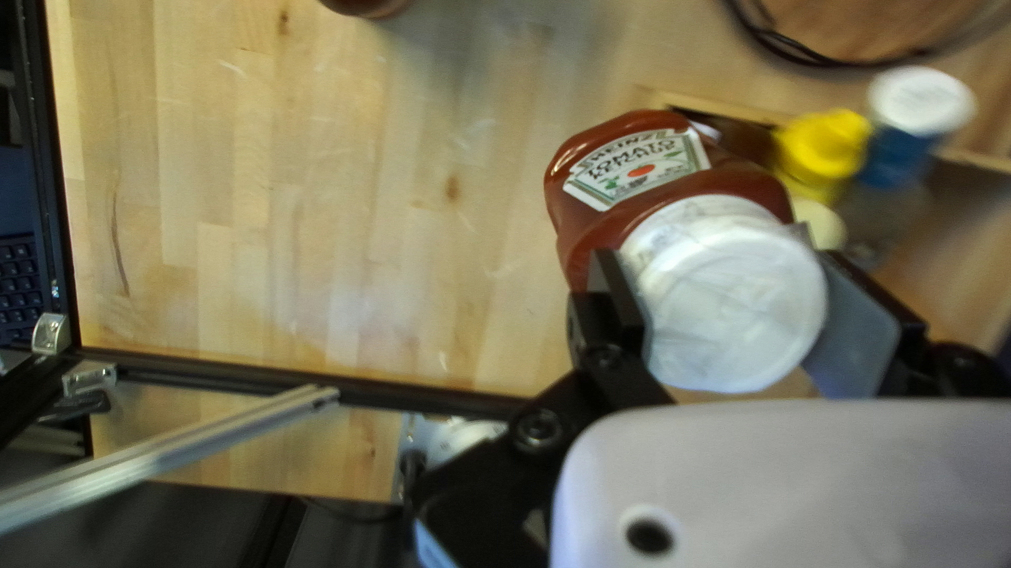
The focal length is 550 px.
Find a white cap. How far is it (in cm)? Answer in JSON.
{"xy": [728, 275], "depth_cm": 13.8}
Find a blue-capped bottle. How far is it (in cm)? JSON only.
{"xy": [921, 101], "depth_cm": 28.5}
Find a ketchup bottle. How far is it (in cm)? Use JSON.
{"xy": [654, 196], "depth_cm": 16.4}
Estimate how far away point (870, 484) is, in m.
0.074
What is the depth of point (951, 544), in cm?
6.3
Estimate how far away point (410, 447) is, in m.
0.551
